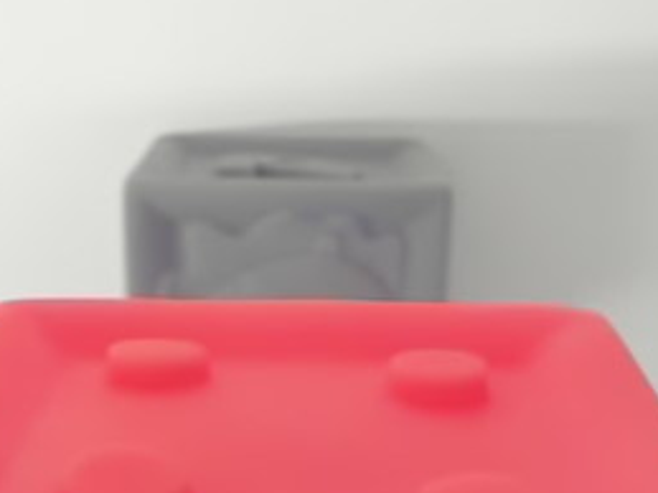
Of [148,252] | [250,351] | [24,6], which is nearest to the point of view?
[250,351]

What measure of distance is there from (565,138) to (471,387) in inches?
7.13

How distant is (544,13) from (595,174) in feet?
0.112

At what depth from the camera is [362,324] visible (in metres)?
0.102

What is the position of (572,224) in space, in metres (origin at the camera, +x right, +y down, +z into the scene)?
(0.051, -0.004, 0.269)

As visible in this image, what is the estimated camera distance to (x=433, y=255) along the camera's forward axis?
0.710ft

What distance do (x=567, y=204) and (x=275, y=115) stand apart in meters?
0.063

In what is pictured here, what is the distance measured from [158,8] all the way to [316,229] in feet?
0.224

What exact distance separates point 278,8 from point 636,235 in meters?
0.087

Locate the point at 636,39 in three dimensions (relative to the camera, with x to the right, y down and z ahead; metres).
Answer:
(0.061, -0.041, 0.261)

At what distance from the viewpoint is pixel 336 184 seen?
216 millimetres

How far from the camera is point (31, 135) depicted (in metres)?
0.263

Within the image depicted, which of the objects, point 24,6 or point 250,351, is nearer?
point 250,351

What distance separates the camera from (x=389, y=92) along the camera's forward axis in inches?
10.34

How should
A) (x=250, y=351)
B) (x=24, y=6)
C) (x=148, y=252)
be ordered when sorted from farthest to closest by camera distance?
(x=24, y=6) → (x=148, y=252) → (x=250, y=351)

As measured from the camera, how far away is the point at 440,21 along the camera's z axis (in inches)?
10.23

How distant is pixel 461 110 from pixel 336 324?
0.167 m

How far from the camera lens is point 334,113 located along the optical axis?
26.3 centimetres

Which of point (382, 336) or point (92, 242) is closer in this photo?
point (382, 336)

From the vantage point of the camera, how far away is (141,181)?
21.3 cm

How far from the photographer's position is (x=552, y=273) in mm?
271

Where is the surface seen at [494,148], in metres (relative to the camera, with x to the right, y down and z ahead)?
(0.034, -0.020, 0.266)

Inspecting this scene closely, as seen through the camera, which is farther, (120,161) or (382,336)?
(120,161)
